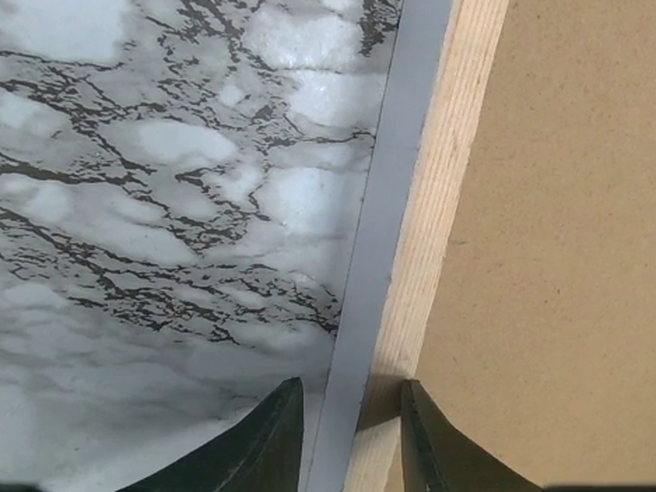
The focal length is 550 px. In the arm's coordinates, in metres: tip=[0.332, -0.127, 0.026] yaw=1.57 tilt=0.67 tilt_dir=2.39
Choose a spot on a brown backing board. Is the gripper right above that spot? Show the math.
Brown backing board: at (624, 324)
Where the gripper would land: (350, 392)
Error right in the image ≈ 0.121 m
Error up in the image ≈ -0.008 m, after correcting for the viewing angle (in raw pixels, the point is above the landing spot)
Image right, in the arm's axes = (cos(yaw), sin(yaw)) = (cos(1.57), sin(1.57)) = (0.001, 1.000)
Image up, in the arm's axes = (-sin(yaw), cos(yaw)) = (-1.000, 0.001)
Move = error right * image right + error up * image up = 0.121 * (0.001, 1.000) + (-0.008) * (-1.000, 0.001) = (0.008, 0.121) m
Target = tip + move = (0.332, -0.127) + (0.008, 0.121) = (0.340, -0.006) m
Distance to move = sqrt(0.008^2 + 0.121^2) = 0.121 m
Lined up (within 0.02 m)? 0.121 >= 0.02, so no
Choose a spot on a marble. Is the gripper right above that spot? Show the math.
Marble: at (148, 150)
Where the gripper would land: (350, 392)
Error right in the image ≈ -0.040 m
Error up in the image ≈ 0.064 m
Image right, in the arm's axes = (cos(yaw), sin(yaw)) = (cos(1.57), sin(1.57)) = (0.001, 1.000)
Image up, in the arm's axes = (-sin(yaw), cos(yaw)) = (-1.000, 0.001)
Move = error right * image right + error up * image up = -0.040 * (0.001, 1.000) + 0.064 * (-1.000, 0.001) = (-0.064, -0.040) m
Target = tip + move = (0.332, -0.127) + (-0.064, -0.040) = (0.268, -0.167) m
Distance to move = sqrt((-0.064)^2 + (-0.040)^2) = 0.075 m
Lined up (within 0.02 m)? 0.075 >= 0.02, so no
